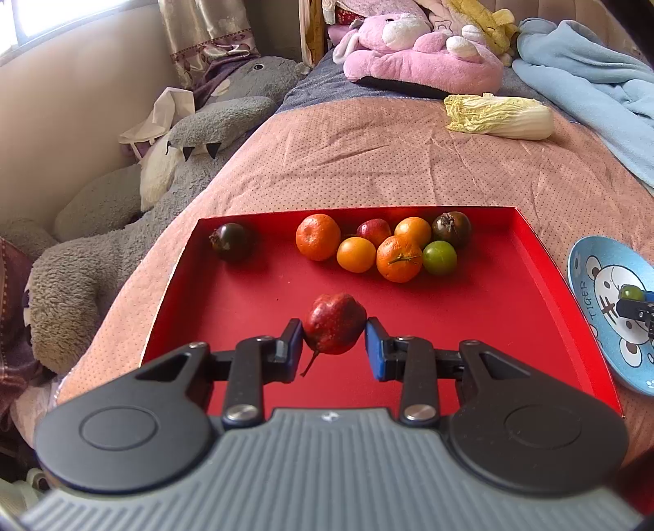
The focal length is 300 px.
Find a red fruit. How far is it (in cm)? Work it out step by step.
Position in the image: (334, 323)
Opposite edges: (304, 334), (360, 335)
Size in pixels = sqrt((360 - 304)^2 + (335 - 334)^2) = 56 px
Actual size: about 2.6 cm
Depth = focal length * actual size / size in pixels = 300 * 2.6 / 56 = 13.9 cm
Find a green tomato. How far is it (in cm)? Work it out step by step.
Position in the image: (439, 255)
Opposite edges: (439, 240), (439, 275)
Size in pixels = 275 - 240 = 35 px
Actual size: about 2.9 cm
Depth = focal length * actual size / size in pixels = 300 * 2.9 / 35 = 24.9 cm
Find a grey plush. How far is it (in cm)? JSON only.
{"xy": [78, 277], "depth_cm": 48.0}
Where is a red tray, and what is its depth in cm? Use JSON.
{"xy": [507, 295], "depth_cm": 23.9}
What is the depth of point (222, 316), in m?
0.238
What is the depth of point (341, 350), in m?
0.139
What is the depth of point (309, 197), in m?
0.346
